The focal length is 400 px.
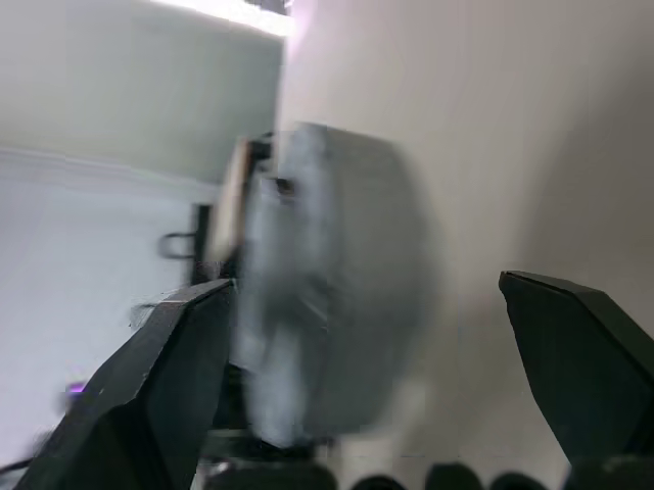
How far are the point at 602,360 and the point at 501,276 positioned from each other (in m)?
0.035

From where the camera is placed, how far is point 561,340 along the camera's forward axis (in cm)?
7.7

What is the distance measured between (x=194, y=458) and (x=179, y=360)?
0.019m

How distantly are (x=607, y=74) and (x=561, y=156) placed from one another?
2.9 cm

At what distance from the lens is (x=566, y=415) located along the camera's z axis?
76 millimetres

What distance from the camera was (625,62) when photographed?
0.414 feet

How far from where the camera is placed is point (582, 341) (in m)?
0.071

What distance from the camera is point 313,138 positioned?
117 millimetres

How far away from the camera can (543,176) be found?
15.1cm

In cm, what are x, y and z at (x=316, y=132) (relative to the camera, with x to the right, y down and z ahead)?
(-0.2, -3.3, 12.0)

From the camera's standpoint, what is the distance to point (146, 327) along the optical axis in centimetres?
7.0

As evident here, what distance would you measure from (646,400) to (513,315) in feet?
0.121

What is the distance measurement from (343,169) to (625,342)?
7.1 cm

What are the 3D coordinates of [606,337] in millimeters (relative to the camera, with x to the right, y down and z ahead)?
(47, 16, 66)

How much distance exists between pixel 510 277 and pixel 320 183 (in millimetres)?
52

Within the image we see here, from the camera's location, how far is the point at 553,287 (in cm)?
8.1

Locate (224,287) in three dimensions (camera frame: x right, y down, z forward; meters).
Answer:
(-0.022, 0.010, 0.091)

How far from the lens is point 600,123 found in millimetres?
132
